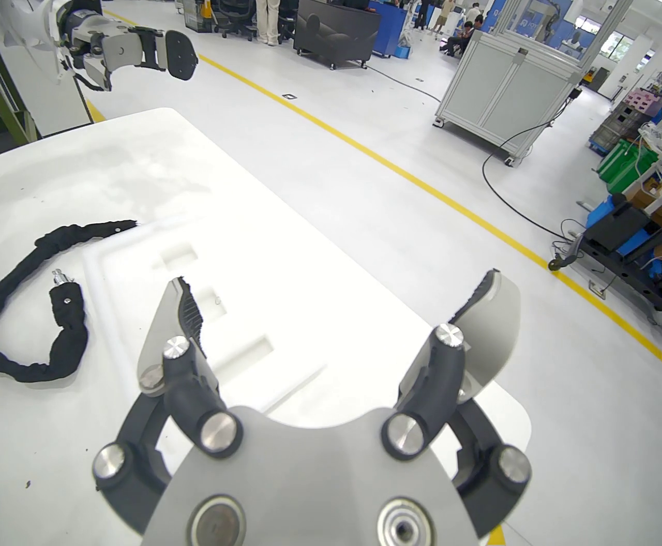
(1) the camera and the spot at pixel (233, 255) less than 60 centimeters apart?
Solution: Yes.
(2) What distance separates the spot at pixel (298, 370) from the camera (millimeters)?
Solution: 280 millimeters.
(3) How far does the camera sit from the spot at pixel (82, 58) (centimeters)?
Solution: 26.1 centimeters.
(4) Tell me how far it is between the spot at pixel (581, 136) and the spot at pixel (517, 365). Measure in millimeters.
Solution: 4762 millimeters.
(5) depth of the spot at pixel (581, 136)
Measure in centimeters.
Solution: 355.9 centimeters.
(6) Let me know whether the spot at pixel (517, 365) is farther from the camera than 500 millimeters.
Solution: Yes.
